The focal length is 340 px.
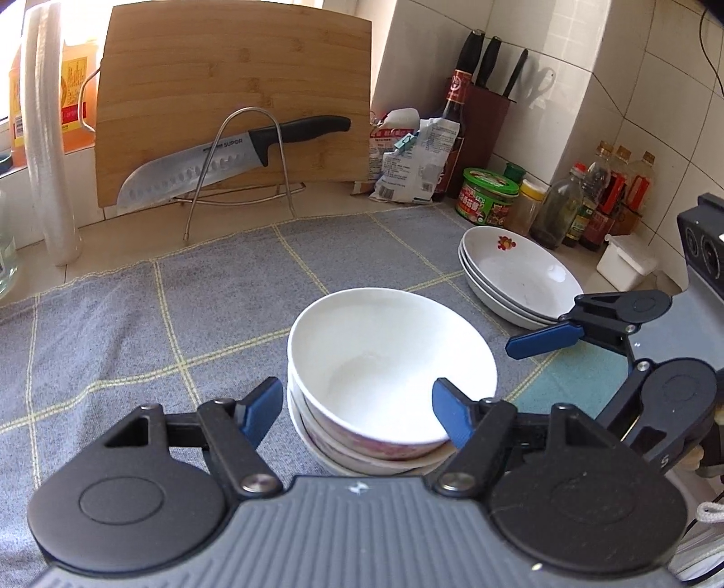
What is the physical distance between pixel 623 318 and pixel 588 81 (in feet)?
1.723

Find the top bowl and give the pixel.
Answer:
[389,362]

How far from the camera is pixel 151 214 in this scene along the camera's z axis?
0.382 m

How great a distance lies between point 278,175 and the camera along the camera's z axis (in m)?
0.386

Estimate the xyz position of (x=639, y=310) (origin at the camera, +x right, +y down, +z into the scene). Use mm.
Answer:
(177, 5, 159)

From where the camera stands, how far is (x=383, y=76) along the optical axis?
0.481m

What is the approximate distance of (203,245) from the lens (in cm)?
35.0

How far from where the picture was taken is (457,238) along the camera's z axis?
492 millimetres

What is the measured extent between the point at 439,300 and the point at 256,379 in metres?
0.217

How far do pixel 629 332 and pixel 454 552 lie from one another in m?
0.180

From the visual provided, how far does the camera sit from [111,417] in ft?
0.599

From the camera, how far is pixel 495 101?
1.654 ft

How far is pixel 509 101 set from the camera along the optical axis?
509 mm

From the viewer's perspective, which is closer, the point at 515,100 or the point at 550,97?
the point at 550,97

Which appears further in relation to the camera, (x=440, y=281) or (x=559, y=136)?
(x=559, y=136)

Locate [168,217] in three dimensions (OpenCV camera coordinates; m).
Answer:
(-0.250, -0.113, 0.383)

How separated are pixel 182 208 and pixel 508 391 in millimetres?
452

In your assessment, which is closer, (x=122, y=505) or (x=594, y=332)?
(x=122, y=505)
